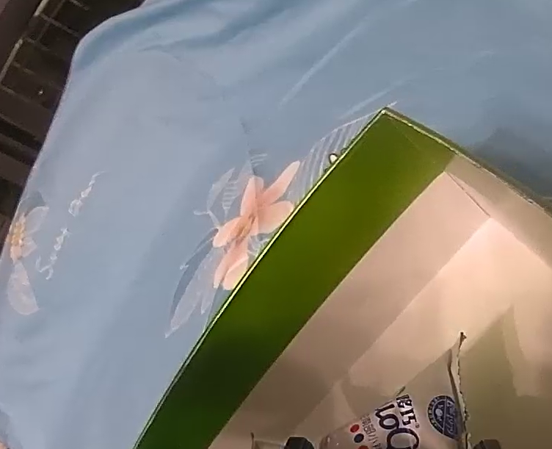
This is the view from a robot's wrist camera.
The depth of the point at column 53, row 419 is 66 centimeters.
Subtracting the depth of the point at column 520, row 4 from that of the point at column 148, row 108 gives 27 centimeters.
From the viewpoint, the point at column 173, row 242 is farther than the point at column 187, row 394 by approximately 30 centimeters.
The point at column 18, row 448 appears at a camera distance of 69 centimeters.
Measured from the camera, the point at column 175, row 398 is 18 centimeters away.
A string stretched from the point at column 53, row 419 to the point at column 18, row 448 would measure 15 centimeters.
